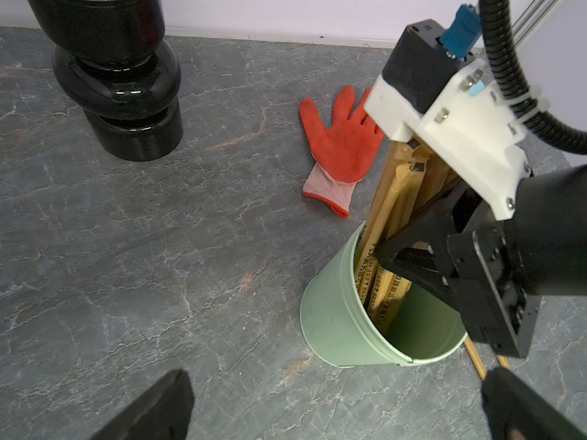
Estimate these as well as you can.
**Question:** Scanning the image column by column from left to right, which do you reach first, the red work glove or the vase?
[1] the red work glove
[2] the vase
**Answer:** [2] the vase

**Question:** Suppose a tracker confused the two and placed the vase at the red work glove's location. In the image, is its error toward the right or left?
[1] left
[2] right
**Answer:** [2] right

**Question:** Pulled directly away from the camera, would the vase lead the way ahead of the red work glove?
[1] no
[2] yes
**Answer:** [1] no

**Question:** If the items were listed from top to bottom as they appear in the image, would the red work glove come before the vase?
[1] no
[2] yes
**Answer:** [1] no

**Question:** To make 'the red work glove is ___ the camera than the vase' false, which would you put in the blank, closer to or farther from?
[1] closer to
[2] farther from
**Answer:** [1] closer to

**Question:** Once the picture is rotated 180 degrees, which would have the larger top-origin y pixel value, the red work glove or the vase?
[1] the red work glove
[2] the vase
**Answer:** [2] the vase

